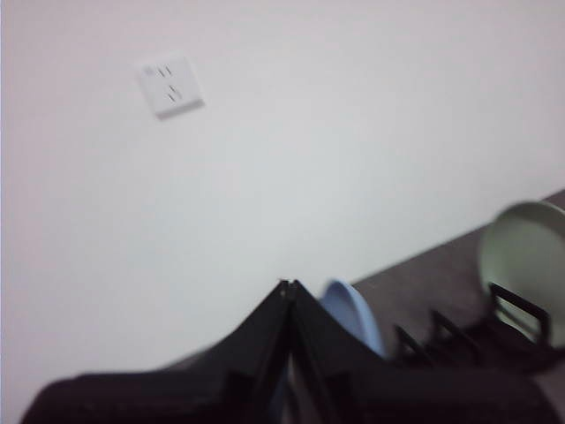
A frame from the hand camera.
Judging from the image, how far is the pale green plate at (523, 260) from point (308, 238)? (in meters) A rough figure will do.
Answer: The vector from the pale green plate at (523, 260) to point (308, 238) has a length of 0.40 m.
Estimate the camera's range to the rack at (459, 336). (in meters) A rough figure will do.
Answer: Measured from the camera, the rack at (459, 336) is 0.53 m away.
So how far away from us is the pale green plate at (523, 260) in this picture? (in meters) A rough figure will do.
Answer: In this image, the depth of the pale green plate at (523, 260) is roughly 0.59 m.
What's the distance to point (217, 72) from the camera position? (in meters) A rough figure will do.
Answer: The image puts point (217, 72) at a depth of 0.73 m.
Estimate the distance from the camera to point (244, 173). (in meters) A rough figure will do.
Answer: The distance from the camera to point (244, 173) is 0.78 m.
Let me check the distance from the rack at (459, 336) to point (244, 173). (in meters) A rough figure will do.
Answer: Measured point to point, the rack at (459, 336) and point (244, 173) are 0.47 m apart.
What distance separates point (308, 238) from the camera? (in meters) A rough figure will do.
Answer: Seen from the camera, point (308, 238) lies at a depth of 0.85 m.
